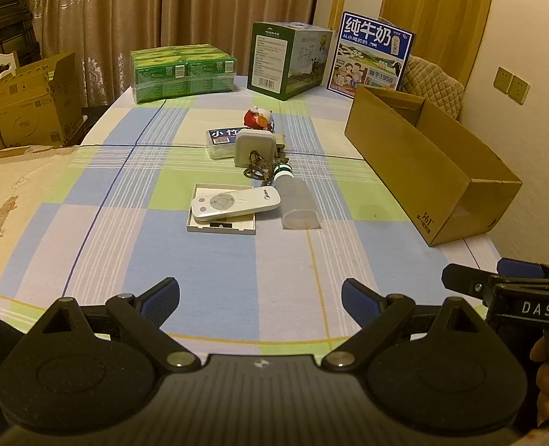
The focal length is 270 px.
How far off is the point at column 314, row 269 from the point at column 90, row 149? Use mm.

458 mm

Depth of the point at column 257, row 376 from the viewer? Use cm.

5.6 cm

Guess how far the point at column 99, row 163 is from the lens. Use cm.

40.1 cm

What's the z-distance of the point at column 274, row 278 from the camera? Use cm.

30.6 cm

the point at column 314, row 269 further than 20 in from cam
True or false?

False

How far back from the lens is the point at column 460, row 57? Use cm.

75.4 cm

